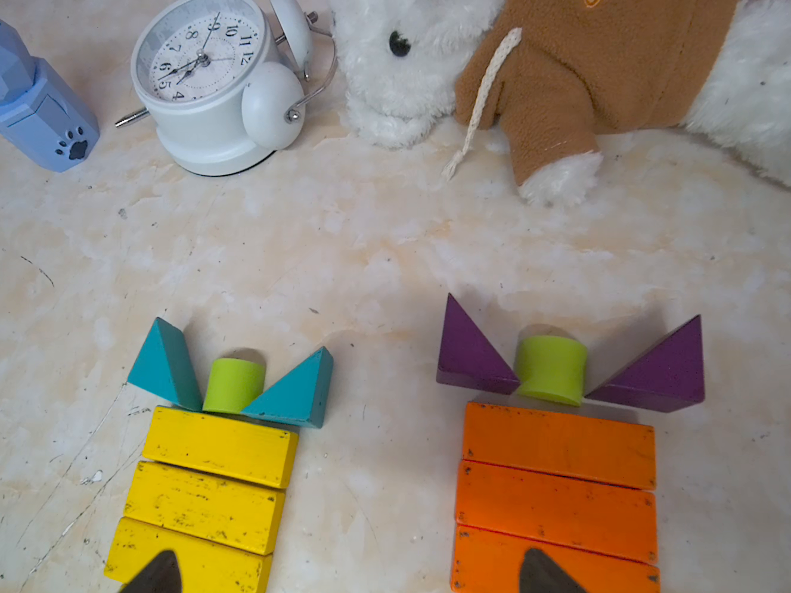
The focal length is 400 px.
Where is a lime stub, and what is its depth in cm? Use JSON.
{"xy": [234, 384], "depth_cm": 24.2}
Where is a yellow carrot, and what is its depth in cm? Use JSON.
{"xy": [211, 493], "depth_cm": 22.7}
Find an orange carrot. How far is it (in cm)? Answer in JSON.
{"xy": [558, 493], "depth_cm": 19.7}
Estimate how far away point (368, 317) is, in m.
0.255
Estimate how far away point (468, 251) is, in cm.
25.6
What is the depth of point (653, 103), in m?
0.218
